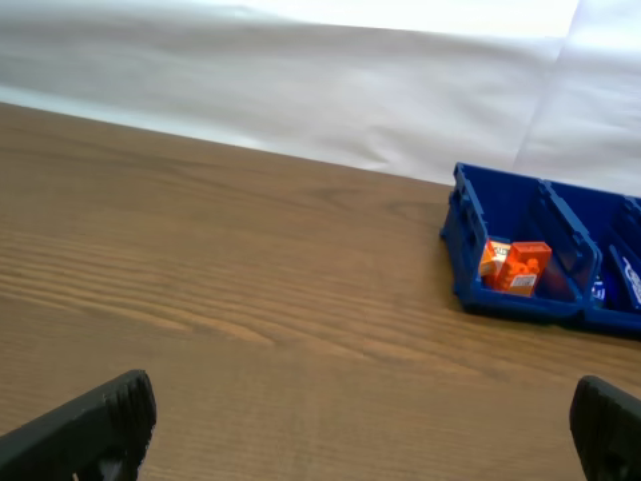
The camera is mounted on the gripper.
Question: Please identify which of pixel column 460, row 414 and pixel column 178, row 54 is nearest the camera.
Answer: pixel column 460, row 414

Question: Relative to the camera, is pixel column 195, row 108 farther off than pixel column 71, row 201?
Answer: yes

Question: From the camera's point of view, is pixel column 351, row 456 more than 600 mm away?
Answer: no

Question: Find the distance between pixel column 409, row 421 and the camera. Give it in millimeters. Roughly is fine.
Answer: 285 mm

Question: How far does pixel column 305, row 374 lie from the point of view of this shot? Give it in millimeters. Roughly is fine.
Answer: 307 mm

Question: what's the real distance pixel column 178, row 54 to pixel column 195, row 108
Give it in millimeters. Roughly is fine.
Answer: 70 mm

